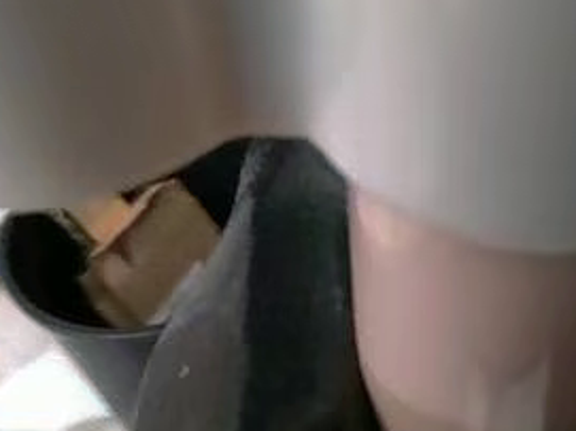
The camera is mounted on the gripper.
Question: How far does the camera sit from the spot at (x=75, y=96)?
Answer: The distance from the camera to the spot at (x=75, y=96) is 6.1 cm.

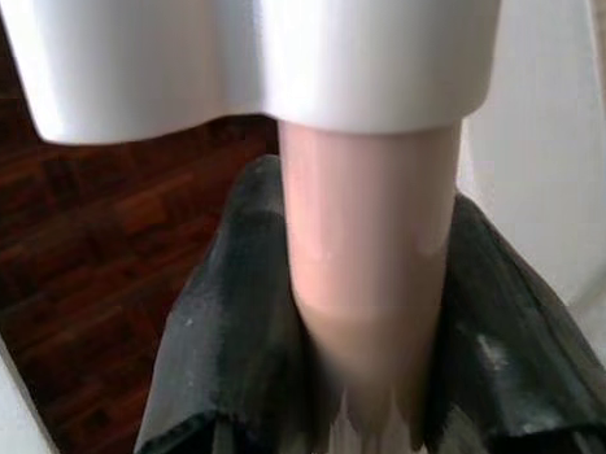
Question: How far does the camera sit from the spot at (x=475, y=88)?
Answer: The distance from the camera to the spot at (x=475, y=88) is 6.7 cm.

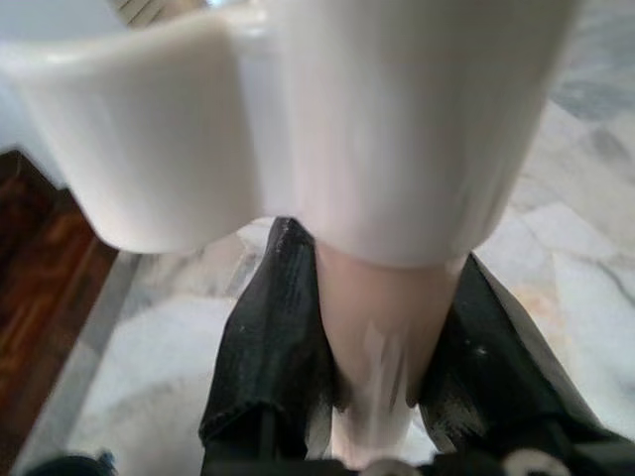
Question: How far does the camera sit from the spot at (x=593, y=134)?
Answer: The distance from the camera to the spot at (x=593, y=134) is 100.3 cm.

